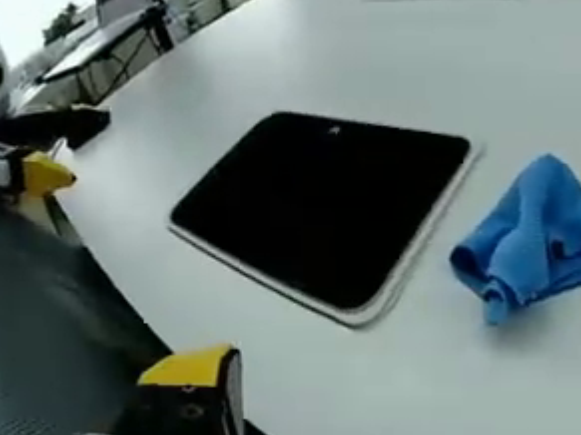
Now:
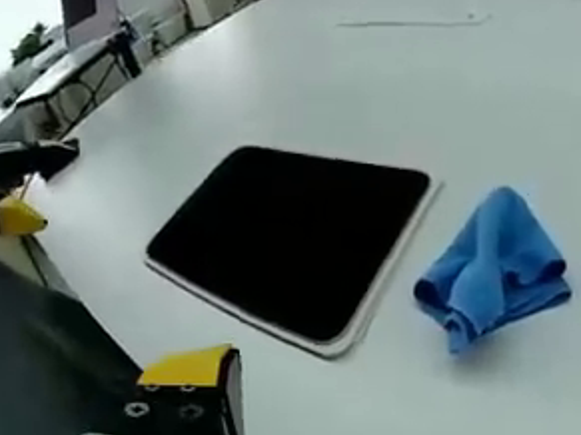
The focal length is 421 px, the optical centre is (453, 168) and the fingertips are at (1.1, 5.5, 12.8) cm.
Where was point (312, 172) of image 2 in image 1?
[347, 138]
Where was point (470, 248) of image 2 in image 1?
[512, 215]
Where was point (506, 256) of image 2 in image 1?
[551, 224]
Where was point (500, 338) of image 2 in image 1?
[540, 310]
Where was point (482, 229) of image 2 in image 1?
[525, 196]
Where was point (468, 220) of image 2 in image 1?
[510, 187]
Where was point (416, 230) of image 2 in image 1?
[453, 197]
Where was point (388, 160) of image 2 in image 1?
[428, 126]
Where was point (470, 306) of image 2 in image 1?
[512, 275]
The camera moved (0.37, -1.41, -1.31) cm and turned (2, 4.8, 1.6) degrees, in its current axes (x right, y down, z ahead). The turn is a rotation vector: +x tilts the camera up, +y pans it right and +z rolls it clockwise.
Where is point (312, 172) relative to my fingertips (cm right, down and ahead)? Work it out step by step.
Match in image 1: (347, 138)
Lens distortion: too large to triangulate
Estimated depth ~ 34.5 cm
Right of the camera ~ -12.0 cm
Down from the camera ~ 0.4 cm
Offset = (right, down, depth) - fingertips = (-12.0, 0.4, 34.5) - (1.1, 5.5, 12.8) = (-13.1, -5.1, 21.7) cm
Between the fingers? no
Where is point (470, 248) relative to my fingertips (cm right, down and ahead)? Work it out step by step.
Match in image 1: (512, 215)
Lens distortion: small
Without the rotation = (512, 215) rotated by (-2, -4.8, -1.6) degrees = (478, 228)
Parallax in y = 228 - 248 = -20 px
Pixels from centre = 228 - 168 = 60 px
Depth = (focal length * move down - pixels from centre * move ahead) / parallax = (421 * (-1.41) - 60 * (-1.31)) / (-20) = (-593.61 - (-78.6)) / (-20) = -515.01 / (-20) = 25.8 cm
Right of the camera = (x - centre x) * depth / focal length = (470 - 453) * 25.8 / 421 = 1.0 cm
Down from the camera = (y - centre y) * depth / focal length = (248 - 168) * 25.8 / 421 = 4.9 cm
Offset = (right, down, depth) - fingertips = (1.0, 4.9, 25.8) - (1.1, 5.5, 12.8) = (-0.1, -0.6, 13.0) cm
Between the fingers? no
